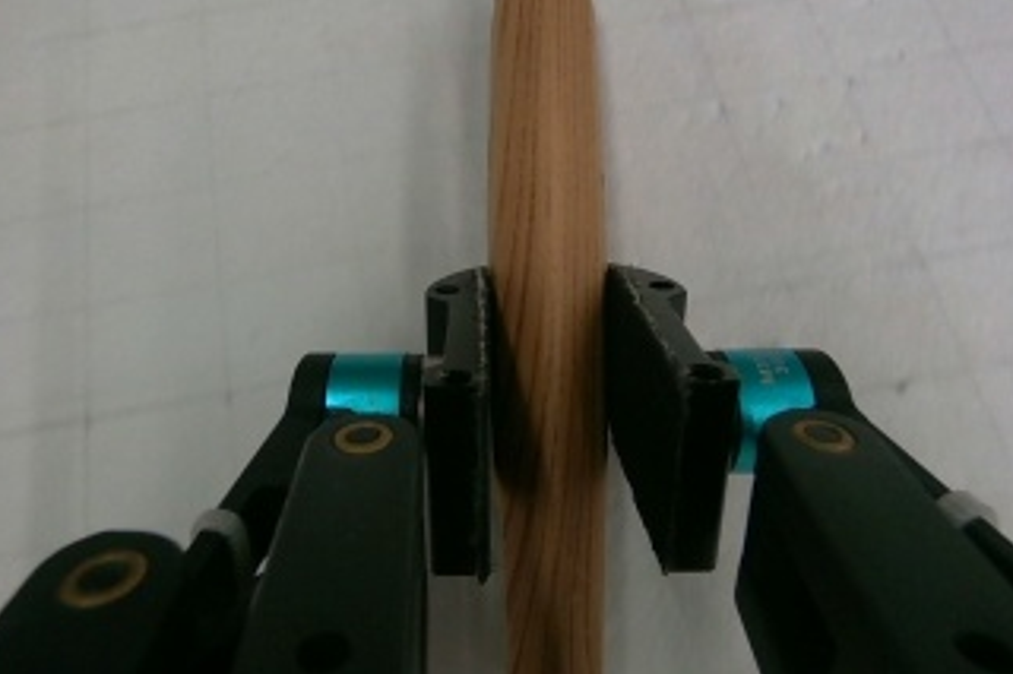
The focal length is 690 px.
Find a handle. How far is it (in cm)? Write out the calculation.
Location: (546, 238)
Edges: (498, 300), (599, 300)
Size in pixels = 599 - 498 = 101 px
Real size ≈ 1.3 cm
Distance from the camera = focal length · real size / size in pixels = 690 · 1.3 / 101 = 8.9 cm
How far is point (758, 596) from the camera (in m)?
0.067
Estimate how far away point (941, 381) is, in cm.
10.9
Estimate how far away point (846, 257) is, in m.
0.117
